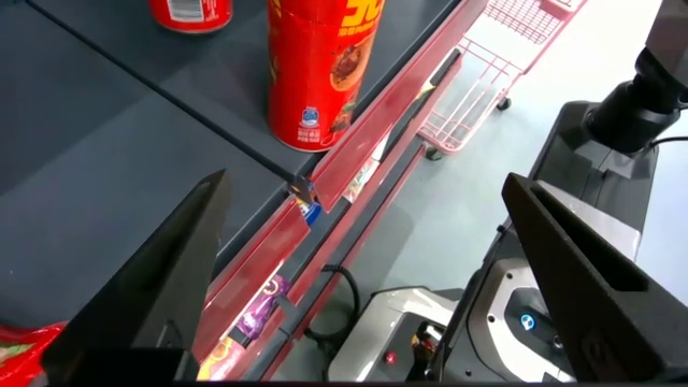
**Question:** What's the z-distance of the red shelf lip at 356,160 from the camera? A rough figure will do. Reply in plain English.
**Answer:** It's about 31 centimetres away.

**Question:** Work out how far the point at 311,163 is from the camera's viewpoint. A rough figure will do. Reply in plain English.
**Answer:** I'd estimate 28 centimetres.

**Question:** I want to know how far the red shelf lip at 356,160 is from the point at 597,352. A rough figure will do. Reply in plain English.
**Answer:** My estimate is 25 centimetres.

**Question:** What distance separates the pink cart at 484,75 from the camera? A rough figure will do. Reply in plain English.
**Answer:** 176 centimetres, roughly.

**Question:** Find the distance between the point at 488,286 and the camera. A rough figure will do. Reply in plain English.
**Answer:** Depth: 41 centimetres.

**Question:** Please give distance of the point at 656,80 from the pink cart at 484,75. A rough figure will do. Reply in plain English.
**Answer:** It's about 148 centimetres.

